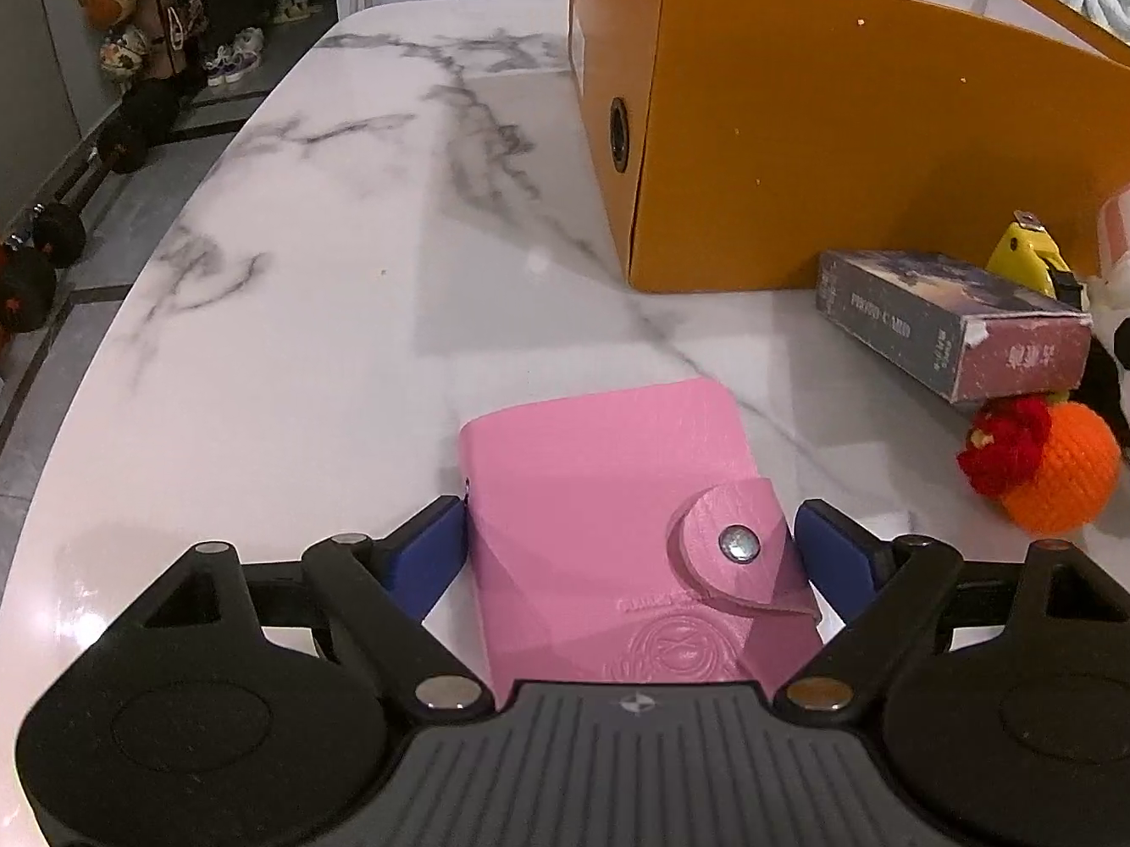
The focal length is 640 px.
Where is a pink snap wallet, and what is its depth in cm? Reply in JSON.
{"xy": [620, 520], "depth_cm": 13.6}
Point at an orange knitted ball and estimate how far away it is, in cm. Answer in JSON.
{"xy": [1052, 461], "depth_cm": 14.9}
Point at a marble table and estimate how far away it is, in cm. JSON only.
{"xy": [366, 266], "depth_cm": 22.6}
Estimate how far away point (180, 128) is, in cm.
175.1
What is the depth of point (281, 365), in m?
0.190
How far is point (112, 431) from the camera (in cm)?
16.2
